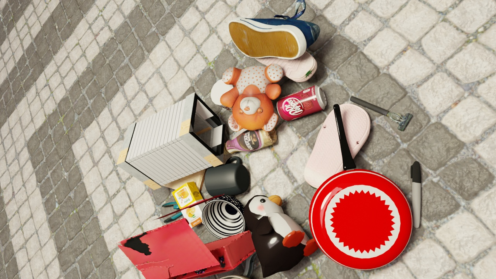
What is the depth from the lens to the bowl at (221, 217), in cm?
93.4
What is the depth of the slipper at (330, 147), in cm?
82.8
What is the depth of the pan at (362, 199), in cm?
75.1
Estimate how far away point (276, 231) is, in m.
0.767
